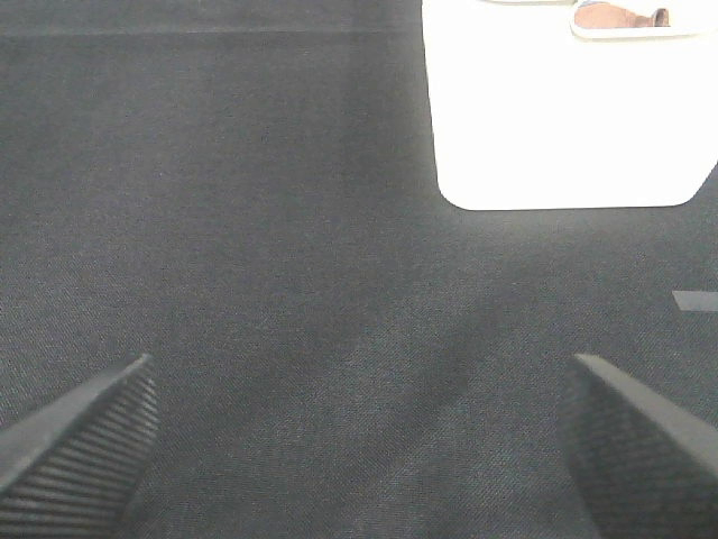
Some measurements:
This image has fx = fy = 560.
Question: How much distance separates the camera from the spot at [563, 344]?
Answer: Its depth is about 402 mm.

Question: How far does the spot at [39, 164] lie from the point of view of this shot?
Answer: Approximately 551 mm.

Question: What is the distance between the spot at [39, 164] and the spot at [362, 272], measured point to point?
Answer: Roughly 344 mm in a straight line.

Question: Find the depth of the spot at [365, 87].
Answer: It's roughly 610 mm from the lens.

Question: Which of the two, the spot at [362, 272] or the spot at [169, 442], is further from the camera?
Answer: Farther: the spot at [362, 272]

